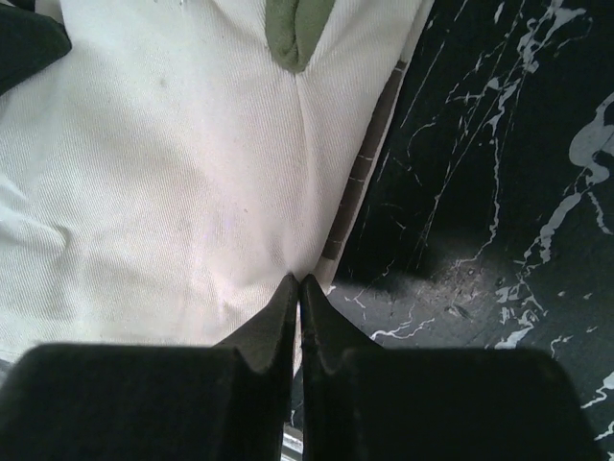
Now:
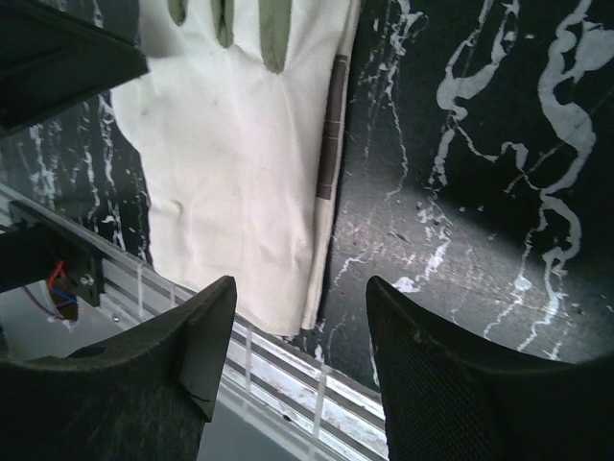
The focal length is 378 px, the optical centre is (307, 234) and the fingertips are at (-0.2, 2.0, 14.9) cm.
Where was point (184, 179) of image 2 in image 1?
[87, 193]
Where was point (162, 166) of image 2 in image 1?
[47, 165]
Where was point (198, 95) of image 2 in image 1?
[134, 64]
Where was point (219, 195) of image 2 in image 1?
[149, 228]
